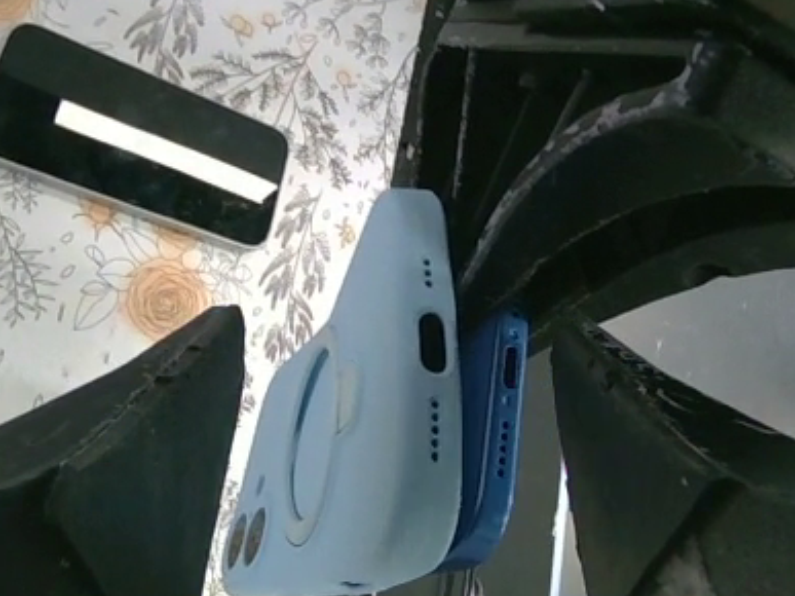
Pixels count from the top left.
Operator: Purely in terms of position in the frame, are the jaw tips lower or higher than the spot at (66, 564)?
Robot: higher
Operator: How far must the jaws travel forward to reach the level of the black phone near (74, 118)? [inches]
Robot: 7.7
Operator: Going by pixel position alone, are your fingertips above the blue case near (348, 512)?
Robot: yes
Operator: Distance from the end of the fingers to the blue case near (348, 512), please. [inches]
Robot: 1.4
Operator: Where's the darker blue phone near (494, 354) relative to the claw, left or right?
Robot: right
